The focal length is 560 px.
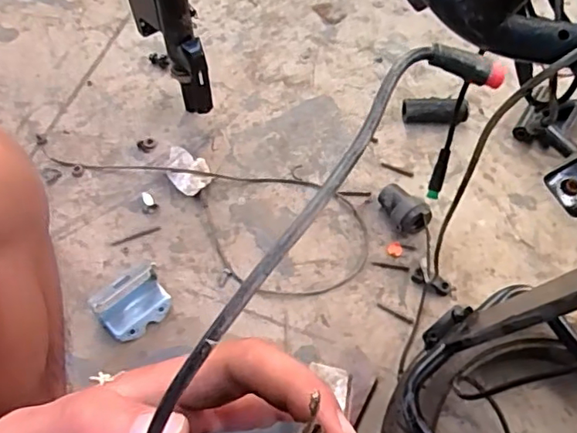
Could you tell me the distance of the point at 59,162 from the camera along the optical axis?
0.775 m

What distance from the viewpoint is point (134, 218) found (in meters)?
0.744

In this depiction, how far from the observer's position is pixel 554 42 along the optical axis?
24.0 cm

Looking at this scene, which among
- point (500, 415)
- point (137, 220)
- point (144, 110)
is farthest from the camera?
point (144, 110)

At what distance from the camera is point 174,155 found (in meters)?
0.785

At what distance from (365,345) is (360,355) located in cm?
2.8

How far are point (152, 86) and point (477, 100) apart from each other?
513mm

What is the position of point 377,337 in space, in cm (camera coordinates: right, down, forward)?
(10.9, 14.8, 68.0)

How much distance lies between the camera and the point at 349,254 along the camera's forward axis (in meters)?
0.739

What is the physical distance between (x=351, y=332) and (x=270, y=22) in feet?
1.855

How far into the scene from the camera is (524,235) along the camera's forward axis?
30.32 inches

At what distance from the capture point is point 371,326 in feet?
2.254

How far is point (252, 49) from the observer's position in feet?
3.065

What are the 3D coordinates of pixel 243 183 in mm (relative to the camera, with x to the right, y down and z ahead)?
(-63, -46, 784)

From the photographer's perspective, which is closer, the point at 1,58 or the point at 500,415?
the point at 500,415

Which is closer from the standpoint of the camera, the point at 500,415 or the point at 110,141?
the point at 500,415

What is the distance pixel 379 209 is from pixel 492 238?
0.158 metres

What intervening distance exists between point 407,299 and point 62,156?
511 mm

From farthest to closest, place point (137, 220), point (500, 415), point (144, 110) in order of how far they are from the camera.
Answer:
point (144, 110), point (137, 220), point (500, 415)

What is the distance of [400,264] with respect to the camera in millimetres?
734

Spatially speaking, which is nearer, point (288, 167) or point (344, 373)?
point (344, 373)

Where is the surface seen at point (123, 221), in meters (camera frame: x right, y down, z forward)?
(-0.218, 0.007, 0.737)

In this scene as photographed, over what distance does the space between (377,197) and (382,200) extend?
0.084 ft
